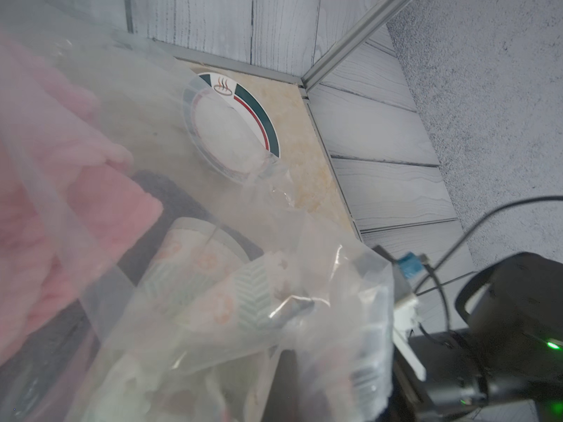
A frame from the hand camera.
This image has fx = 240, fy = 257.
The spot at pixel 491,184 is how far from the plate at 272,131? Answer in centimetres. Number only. 48.8
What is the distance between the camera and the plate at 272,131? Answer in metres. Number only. 0.449
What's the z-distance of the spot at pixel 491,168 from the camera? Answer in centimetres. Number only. 50.5
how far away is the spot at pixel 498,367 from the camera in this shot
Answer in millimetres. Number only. 168
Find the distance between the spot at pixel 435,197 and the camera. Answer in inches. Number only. 22.7
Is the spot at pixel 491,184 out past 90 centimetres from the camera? No
